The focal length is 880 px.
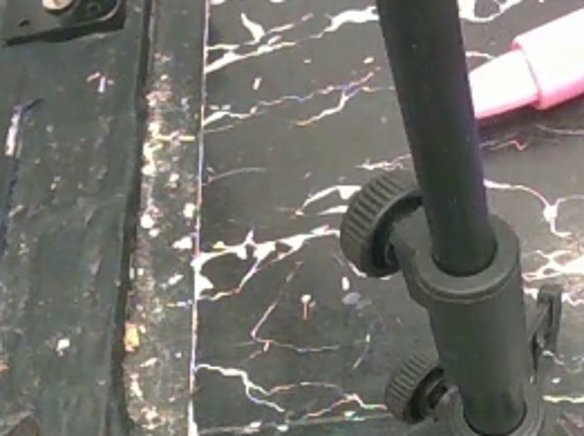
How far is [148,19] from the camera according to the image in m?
0.488

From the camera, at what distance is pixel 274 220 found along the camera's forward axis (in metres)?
0.382

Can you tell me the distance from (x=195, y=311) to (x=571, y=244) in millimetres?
153

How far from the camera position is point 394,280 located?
35.0 centimetres

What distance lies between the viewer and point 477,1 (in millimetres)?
428

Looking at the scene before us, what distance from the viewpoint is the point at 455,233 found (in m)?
0.145

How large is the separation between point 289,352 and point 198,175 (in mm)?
108

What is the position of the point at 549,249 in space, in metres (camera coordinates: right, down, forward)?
(0.100, 0.013, 0.342)

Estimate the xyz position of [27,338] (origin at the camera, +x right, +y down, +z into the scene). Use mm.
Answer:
(-115, 53, 378)

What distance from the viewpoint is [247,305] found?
360 millimetres

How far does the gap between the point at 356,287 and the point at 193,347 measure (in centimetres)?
7.1

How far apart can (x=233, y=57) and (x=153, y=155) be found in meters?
0.064

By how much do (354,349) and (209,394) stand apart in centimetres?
6.0

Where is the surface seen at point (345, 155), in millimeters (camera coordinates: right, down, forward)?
(24, -27, 393)

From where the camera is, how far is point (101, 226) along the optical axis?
0.407m

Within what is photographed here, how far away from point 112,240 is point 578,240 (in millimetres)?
202

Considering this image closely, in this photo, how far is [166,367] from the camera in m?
0.358

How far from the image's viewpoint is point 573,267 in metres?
0.335
